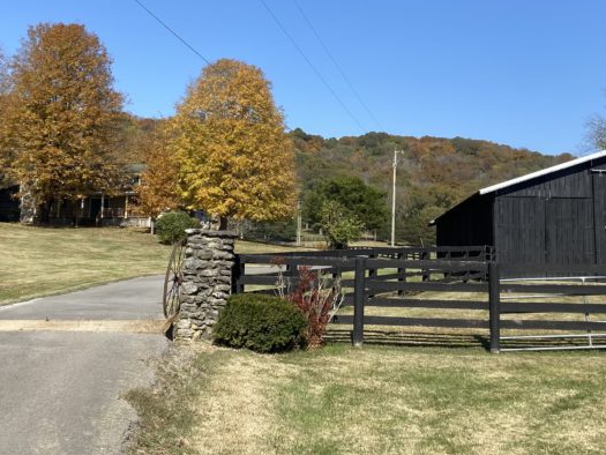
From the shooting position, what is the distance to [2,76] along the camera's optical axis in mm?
50053

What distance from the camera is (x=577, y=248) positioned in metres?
23.5

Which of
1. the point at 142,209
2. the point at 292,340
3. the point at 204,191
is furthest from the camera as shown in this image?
the point at 142,209

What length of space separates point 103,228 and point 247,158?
16.2 m

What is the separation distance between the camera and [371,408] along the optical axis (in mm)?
8583

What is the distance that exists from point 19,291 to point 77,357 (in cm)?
1022

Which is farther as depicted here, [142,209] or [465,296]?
[142,209]

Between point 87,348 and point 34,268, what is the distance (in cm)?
1742

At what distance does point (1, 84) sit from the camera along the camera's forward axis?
163 feet

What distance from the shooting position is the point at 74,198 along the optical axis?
49.9 meters

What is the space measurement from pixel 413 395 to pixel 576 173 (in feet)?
54.4

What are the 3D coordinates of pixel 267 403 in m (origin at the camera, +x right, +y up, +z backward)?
(-0.40, -1.97, -8.60)

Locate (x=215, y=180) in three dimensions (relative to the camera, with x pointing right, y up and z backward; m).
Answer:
(-5.22, 2.82, -44.13)

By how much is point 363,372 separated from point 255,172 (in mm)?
34782

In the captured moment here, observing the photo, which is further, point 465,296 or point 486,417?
point 465,296

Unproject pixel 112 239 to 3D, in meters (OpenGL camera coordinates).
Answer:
(-11.80, -0.69, -46.38)

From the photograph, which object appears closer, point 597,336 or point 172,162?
point 597,336

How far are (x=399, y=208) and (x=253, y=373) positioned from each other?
67.4 m

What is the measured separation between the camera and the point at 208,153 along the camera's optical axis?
43979 mm

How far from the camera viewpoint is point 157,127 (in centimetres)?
5546

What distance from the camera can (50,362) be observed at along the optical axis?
9.20 m

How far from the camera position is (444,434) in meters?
7.59

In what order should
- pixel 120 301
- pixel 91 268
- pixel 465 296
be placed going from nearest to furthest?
1. pixel 120 301
2. pixel 465 296
3. pixel 91 268
